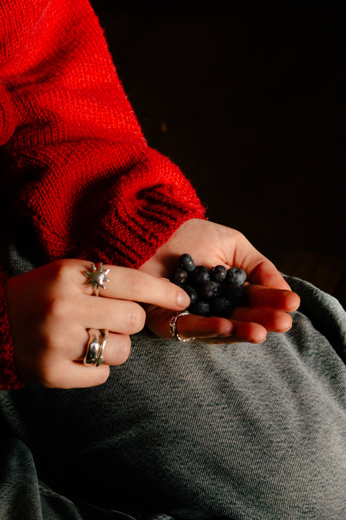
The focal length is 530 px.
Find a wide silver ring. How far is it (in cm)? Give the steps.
Location: (95, 347)
Edge pixels: (90, 366), (99, 330)
Apparent size = √((99 - 90)² + (366 - 330)²) = 37 px
Physical size ≈ 2.5 cm
Distance from the camera = focal length · physical size / apparent size = 530 · 2.5 / 37 = 35.8 cm
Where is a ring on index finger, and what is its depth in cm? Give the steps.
Location: (97, 277)
Edge pixels: (96, 295), (100, 262)
Apparent size = √((100 - 96)² + (295 - 262)²) = 33 px
Physical size ≈ 2.3 cm
Distance from the camera = focal length · physical size / apparent size = 530 · 2.3 / 33 = 36.9 cm
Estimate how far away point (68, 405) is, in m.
0.418
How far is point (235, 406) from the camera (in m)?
0.418
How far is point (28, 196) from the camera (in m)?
0.420
